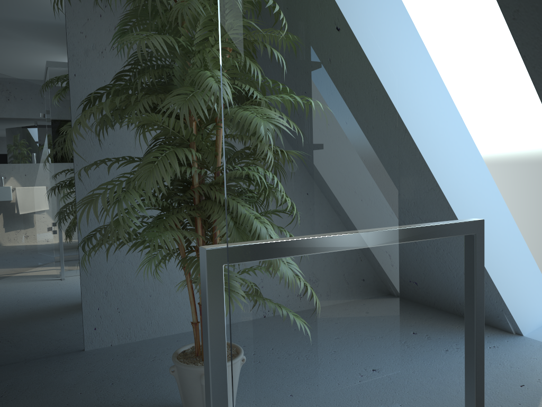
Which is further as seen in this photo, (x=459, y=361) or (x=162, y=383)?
(x=162, y=383)

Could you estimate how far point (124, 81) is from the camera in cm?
174

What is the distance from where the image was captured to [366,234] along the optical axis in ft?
2.41

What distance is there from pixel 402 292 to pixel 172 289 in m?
2.29

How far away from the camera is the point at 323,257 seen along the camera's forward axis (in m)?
0.70

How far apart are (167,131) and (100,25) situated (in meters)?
1.32

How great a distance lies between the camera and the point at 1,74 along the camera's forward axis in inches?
95.6

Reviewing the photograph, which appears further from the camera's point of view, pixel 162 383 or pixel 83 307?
pixel 83 307

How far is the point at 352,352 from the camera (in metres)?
0.73

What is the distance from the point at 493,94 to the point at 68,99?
2325 millimetres

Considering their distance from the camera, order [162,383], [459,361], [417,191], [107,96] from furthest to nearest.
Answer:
[162,383], [107,96], [459,361], [417,191]

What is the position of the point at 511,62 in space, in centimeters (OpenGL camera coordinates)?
(45, 26, -87)

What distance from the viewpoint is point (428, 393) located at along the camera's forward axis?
81 centimetres

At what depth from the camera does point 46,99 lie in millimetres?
2527

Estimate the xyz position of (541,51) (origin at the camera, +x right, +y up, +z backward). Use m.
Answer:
(0.53, 0.30, -0.91)

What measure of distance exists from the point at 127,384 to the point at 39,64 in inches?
67.4

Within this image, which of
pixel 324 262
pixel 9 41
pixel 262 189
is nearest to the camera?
pixel 262 189

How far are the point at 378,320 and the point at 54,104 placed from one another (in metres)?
2.36

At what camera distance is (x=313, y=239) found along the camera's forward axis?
690 mm

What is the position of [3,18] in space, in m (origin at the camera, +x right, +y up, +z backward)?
(-1.38, 0.95, -2.42)

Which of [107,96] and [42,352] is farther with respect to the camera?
[42,352]

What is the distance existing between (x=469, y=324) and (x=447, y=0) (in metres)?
0.57

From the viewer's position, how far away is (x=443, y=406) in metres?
0.83
